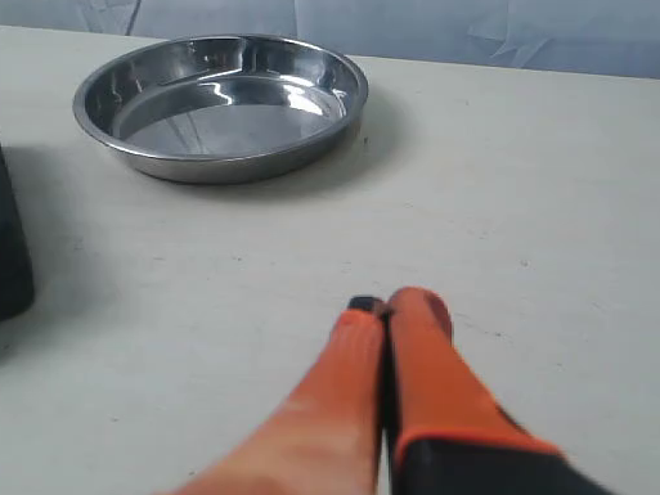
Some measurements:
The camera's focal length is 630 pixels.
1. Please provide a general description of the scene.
A round, shiny metal dish rests toward the back of a pale tabletop, with a bluish-grey covering behind it. The orange and black fingers of a gripper extend from the bottom edge, and part of a dark object is visible at the left edge.
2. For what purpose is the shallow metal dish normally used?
Holding, baking or serving food
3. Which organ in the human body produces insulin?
The pancreas
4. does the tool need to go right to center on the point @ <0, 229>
Nope.
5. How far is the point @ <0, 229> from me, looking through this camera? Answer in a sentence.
It's 13.4 in away.
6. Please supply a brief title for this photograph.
Gripper Facing a Metal Dish
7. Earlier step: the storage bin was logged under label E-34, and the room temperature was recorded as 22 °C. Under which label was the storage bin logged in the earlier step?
The storage bin was logged under label E-34.
